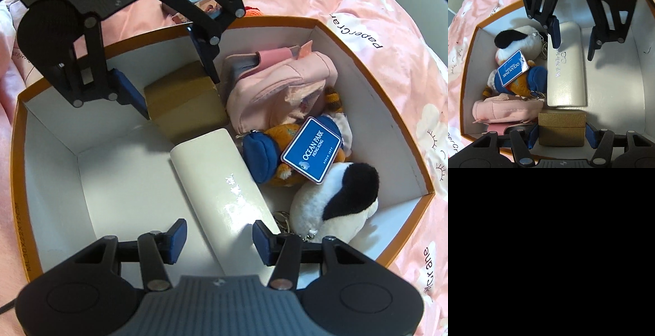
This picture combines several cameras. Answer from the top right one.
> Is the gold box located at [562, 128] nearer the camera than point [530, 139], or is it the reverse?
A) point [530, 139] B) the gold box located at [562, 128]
A)
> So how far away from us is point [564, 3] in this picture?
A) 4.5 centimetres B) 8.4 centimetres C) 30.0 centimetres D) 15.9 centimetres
D)
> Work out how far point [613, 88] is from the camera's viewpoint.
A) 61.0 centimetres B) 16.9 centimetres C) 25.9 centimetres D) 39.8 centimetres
B)
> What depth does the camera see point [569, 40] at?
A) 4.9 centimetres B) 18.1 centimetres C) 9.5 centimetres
B)
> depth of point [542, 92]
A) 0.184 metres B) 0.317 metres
A)
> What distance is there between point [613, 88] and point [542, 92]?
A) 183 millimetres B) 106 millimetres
B)
